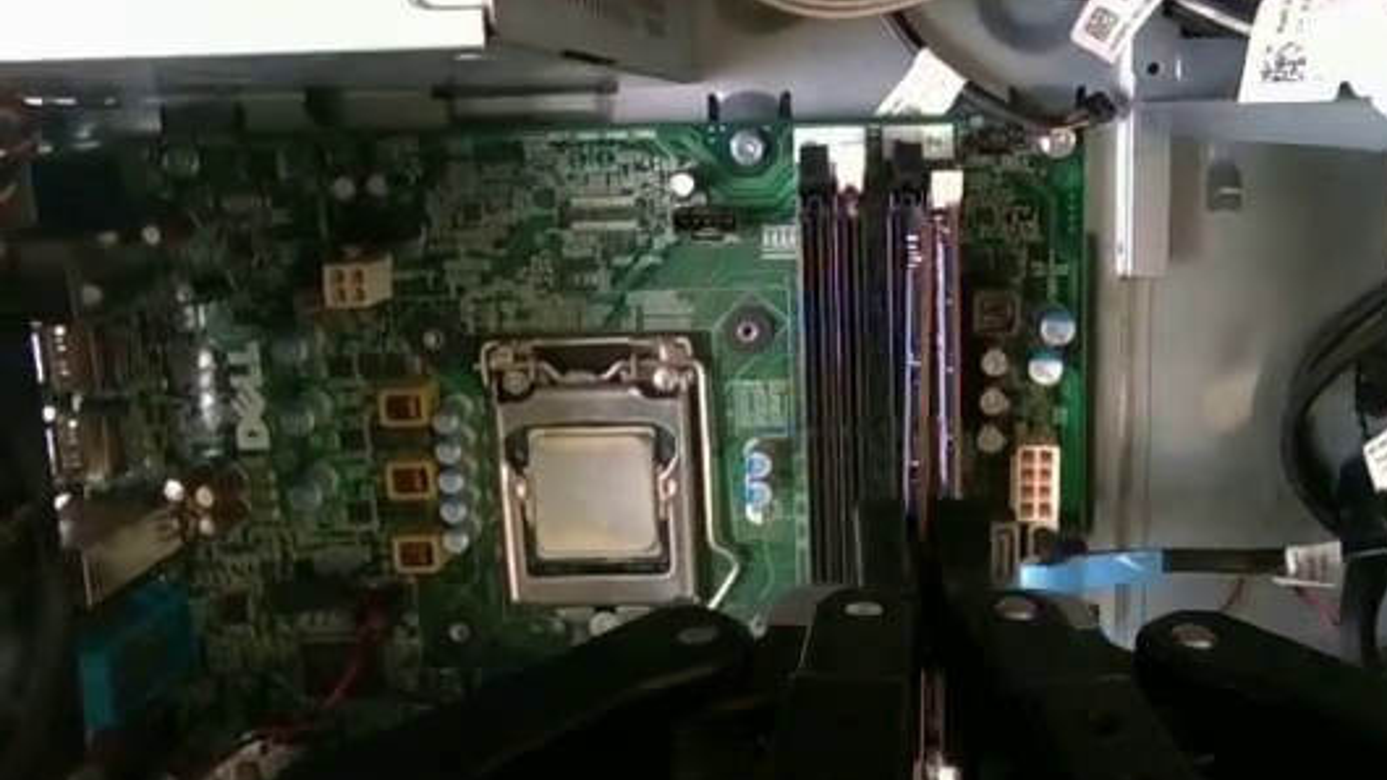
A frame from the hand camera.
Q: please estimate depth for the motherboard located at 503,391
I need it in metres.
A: approx. 0.246 m
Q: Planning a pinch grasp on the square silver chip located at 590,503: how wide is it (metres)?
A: approx. 0.031 m
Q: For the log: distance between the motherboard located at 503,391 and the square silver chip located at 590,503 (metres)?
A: approx. 0.034 m
